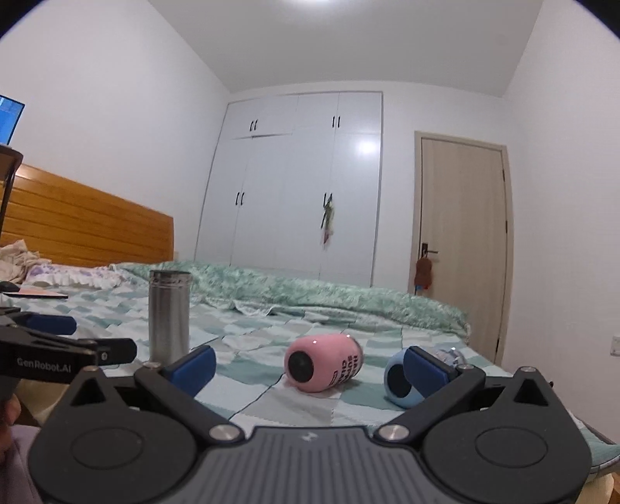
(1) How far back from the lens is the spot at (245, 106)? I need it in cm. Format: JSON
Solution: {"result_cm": 274}
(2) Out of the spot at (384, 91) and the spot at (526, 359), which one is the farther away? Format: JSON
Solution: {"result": "spot at (384, 91)"}
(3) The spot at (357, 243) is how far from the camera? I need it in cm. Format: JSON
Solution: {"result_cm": 235}
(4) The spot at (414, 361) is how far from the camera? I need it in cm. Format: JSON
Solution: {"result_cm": 12}
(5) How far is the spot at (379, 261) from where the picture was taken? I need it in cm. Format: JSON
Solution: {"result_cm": 230}
